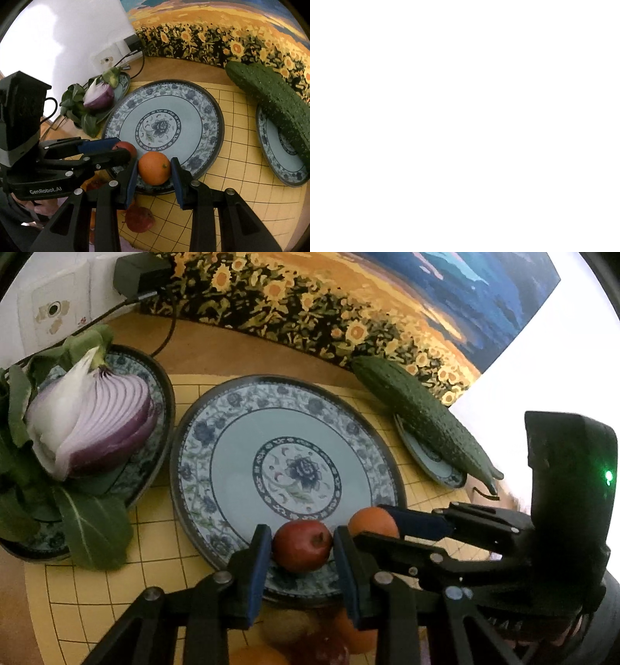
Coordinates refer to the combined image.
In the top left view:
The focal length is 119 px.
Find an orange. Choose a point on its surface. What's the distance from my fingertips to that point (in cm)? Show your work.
Where the fingertips would meet: pixel (156, 162), depth ≈ 12.9 cm
Orange: pixel (154, 168), depth ≈ 10.4 cm
Forward = object depth - fingertip depth = 10.4 - 12.9 = -2.5 cm
Right of the fingertips ≈ -0.2 cm
Down from the fingertips ≈ -0.2 cm
Straight-line distance = sqrt(forward^2 + right^2 + down^2) = sqrt((-2.5)^2 + (-0.2)^2 + (-0.2)^2) = 2.5 cm
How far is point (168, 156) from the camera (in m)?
0.140
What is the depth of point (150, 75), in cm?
26.0
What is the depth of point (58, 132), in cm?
31.0
